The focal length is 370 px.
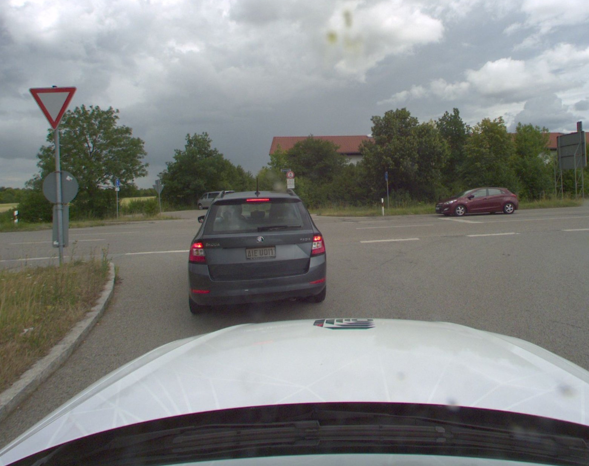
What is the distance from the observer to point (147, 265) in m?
8.02

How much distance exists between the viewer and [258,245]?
4100 millimetres

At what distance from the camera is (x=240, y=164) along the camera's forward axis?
253 feet

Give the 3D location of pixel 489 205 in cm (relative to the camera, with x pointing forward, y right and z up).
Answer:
(1744, 991, 132)

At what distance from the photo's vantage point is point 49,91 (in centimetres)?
677

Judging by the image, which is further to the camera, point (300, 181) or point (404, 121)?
point (300, 181)

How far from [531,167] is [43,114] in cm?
3232

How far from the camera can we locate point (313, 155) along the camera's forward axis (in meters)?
35.6

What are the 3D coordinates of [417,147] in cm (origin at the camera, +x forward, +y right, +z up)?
(2718, 974, 651)

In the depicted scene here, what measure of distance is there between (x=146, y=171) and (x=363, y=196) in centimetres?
1815

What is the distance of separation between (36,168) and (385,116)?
2585 cm

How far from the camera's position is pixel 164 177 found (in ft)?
147

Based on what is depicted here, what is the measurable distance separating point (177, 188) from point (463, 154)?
31.6 m

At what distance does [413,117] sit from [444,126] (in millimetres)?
8116

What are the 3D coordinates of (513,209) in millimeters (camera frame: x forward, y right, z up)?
(17459, 11247, 1112)

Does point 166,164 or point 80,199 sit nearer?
point 80,199

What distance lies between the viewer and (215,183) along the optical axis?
4900cm

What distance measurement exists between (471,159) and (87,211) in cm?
3141

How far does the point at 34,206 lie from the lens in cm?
2867

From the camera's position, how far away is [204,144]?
44.5 m

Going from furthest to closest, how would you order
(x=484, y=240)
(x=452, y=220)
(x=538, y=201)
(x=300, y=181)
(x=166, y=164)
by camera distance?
1. (x=166, y=164)
2. (x=300, y=181)
3. (x=538, y=201)
4. (x=452, y=220)
5. (x=484, y=240)

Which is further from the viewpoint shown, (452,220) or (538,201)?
(538,201)

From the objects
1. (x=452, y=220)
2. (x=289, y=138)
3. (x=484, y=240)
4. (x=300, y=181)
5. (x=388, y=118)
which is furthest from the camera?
(x=289, y=138)
